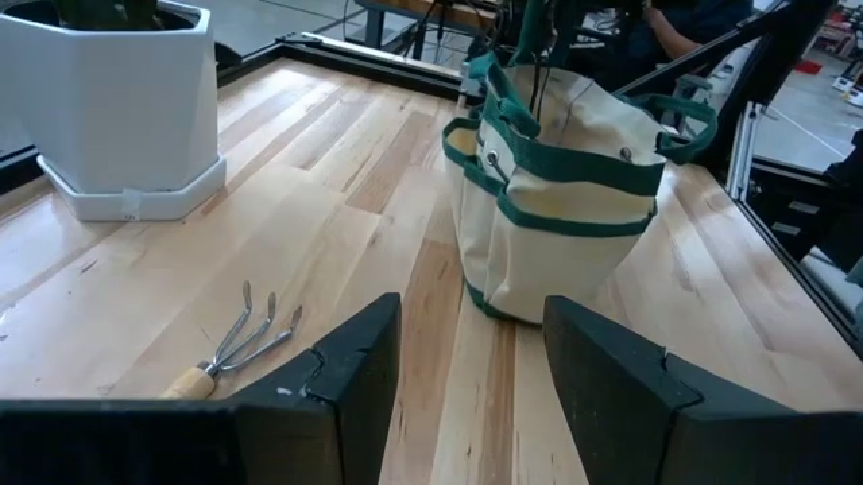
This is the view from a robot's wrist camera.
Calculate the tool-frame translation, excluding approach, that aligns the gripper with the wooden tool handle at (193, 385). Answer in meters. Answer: Left 0.137 m and down 0.092 m
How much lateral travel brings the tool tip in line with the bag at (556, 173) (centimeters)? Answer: Right 5.8 cm
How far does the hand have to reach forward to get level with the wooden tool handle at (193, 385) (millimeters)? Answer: 93 mm
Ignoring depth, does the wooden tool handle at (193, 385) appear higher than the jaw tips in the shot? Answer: No
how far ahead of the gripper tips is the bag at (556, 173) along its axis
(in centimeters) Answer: 14.9 cm
